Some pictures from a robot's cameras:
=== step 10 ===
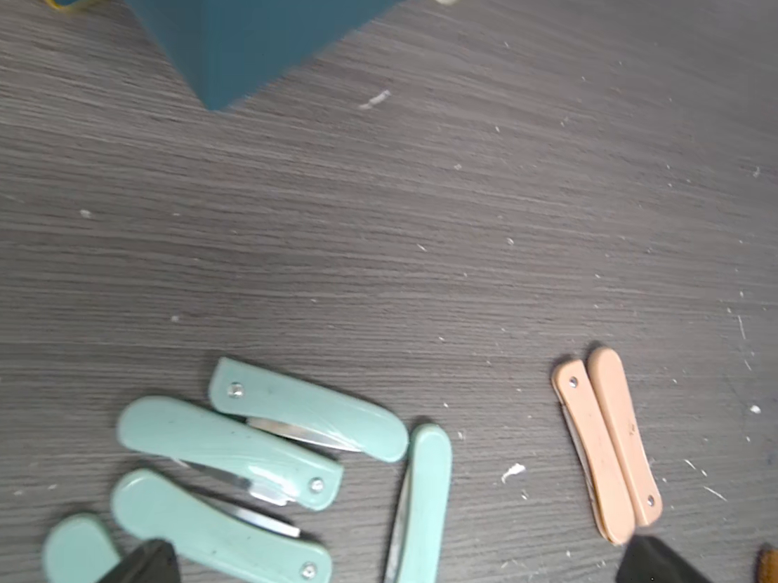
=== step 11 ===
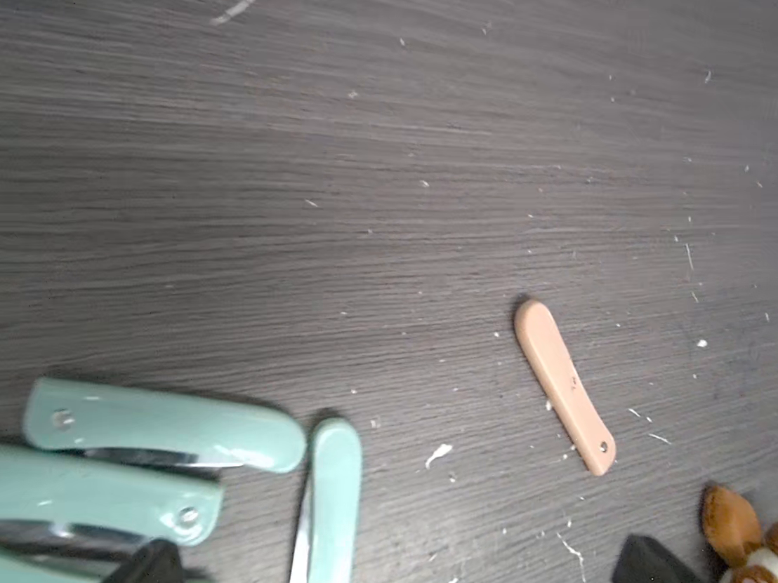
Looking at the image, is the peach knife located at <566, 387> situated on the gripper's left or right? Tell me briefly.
Right for the peach knife located at <566, 387>.
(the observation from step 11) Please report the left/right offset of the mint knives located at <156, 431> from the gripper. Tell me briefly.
It comes to 8.6cm to the left.
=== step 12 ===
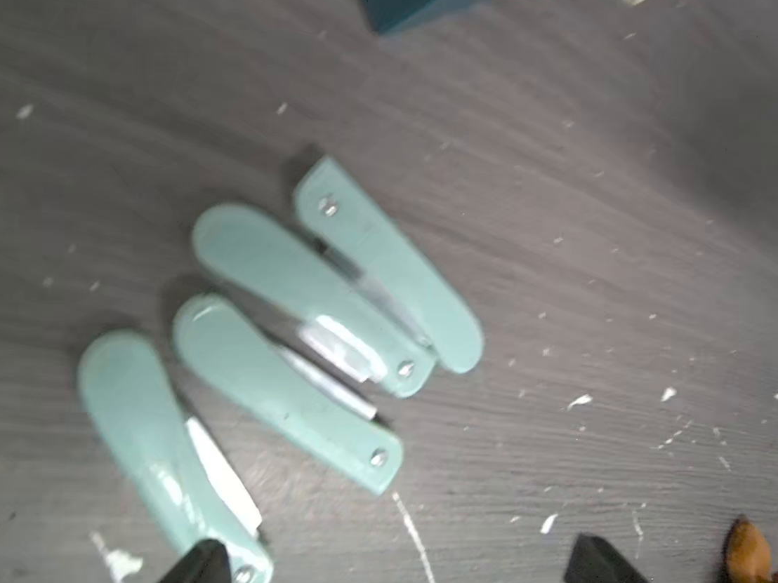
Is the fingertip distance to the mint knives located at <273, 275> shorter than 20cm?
yep
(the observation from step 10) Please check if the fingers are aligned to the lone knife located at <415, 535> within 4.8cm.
nope
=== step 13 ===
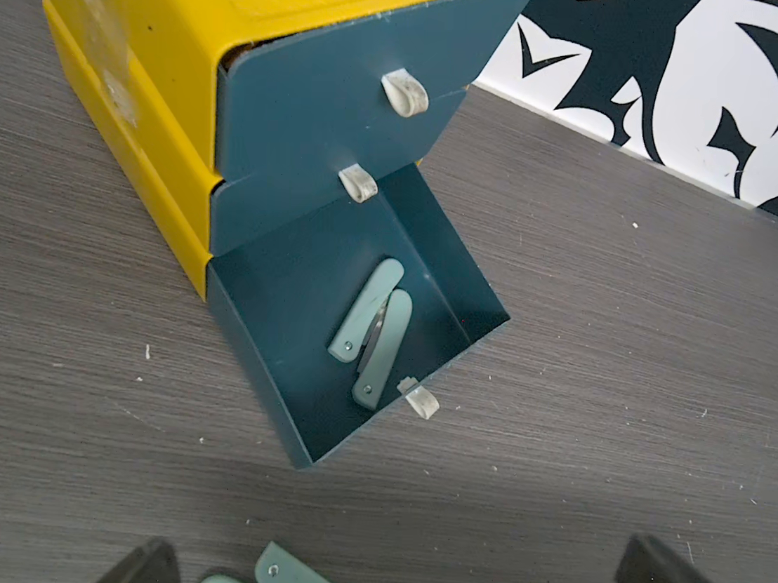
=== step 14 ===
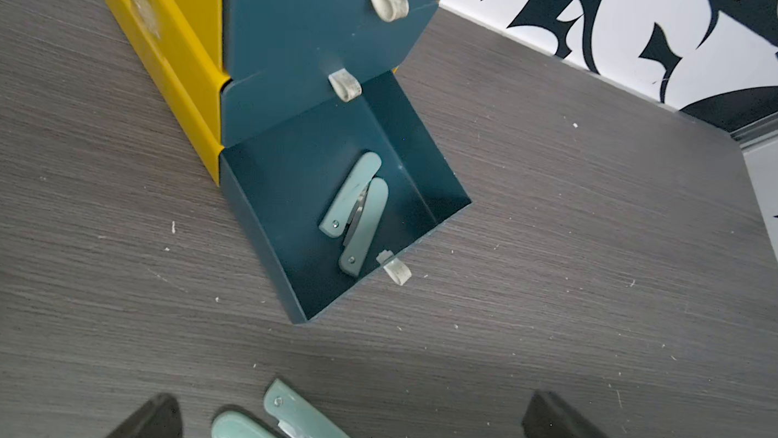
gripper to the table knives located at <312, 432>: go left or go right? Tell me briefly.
Left, that's it.
